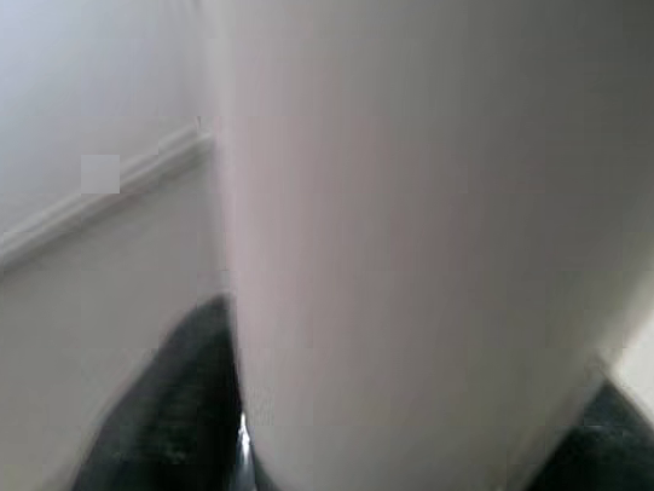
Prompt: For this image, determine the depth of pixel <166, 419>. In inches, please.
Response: ~2.4 inches

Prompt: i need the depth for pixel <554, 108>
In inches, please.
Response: ~1.7 inches

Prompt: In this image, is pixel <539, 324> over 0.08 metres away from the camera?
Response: No

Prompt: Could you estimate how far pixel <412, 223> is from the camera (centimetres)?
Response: ~4.7 centimetres

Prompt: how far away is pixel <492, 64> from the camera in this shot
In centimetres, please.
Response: ~4.1 centimetres

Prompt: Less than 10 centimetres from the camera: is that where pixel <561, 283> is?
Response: Yes

